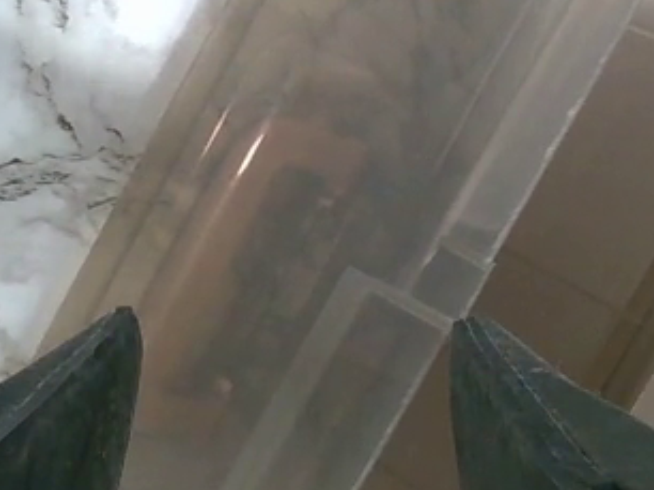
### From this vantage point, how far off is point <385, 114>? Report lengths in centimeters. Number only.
31.4

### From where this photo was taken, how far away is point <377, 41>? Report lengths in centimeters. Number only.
28.8

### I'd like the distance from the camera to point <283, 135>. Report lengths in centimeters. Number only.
27.3

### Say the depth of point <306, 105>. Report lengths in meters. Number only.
0.274

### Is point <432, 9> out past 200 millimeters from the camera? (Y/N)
Y

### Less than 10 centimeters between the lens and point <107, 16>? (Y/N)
N

